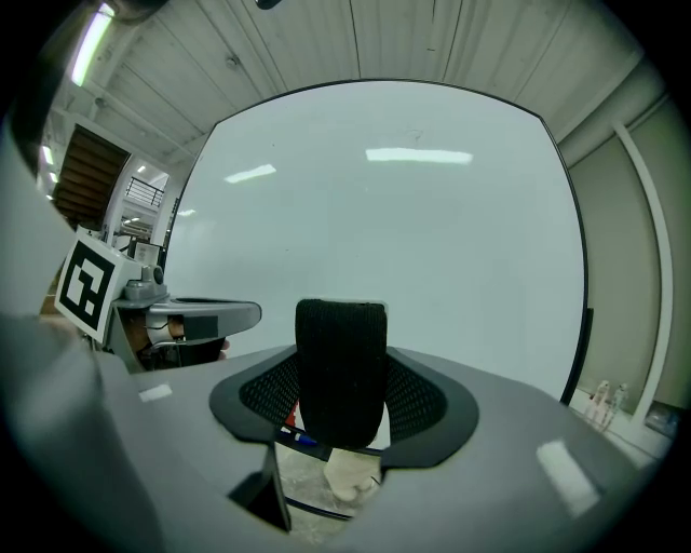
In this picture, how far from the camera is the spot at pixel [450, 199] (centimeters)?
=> Approximately 22.4 centimeters.
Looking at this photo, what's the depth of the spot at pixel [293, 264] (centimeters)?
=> Approximately 27.5 centimeters.
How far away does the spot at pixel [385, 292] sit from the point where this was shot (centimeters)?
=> Approximately 23.9 centimeters.
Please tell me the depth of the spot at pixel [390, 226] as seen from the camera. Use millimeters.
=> Approximately 243 millimeters.
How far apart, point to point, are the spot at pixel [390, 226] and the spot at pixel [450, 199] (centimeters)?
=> Approximately 11.2 centimeters.
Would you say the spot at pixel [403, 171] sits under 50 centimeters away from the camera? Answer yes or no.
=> Yes.
